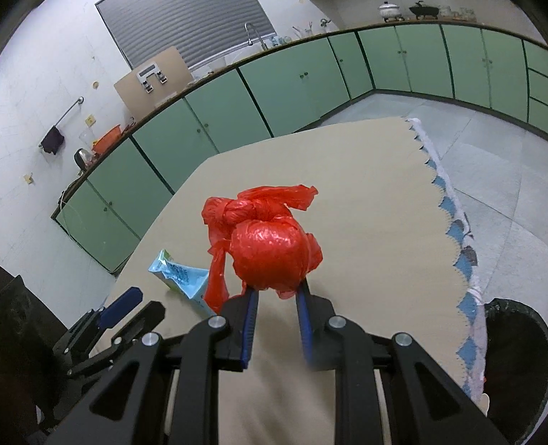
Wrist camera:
* **the spot at pixel (128,189) to the spot at pixel (137,129) straight line (cm):** 41.8
* **the spot at pixel (103,240) distance from viewpoint (cm):** 129.8
* **the spot at pixel (128,189) range from camera (cm):** 127.5
* **the spot at pixel (114,163) observed depth (cm):** 114.8
* **camera range to the spot at pixel (137,129) (cm):** 114.1
* **the spot at pixel (443,315)–the spot at pixel (103,240) distance (cm):** 185.6
* **closer: the spot at pixel (443,315) or the spot at pixel (378,290):** spot at pixel (443,315)
* **depth of the spot at pixel (413,188) (cm):** 21.5
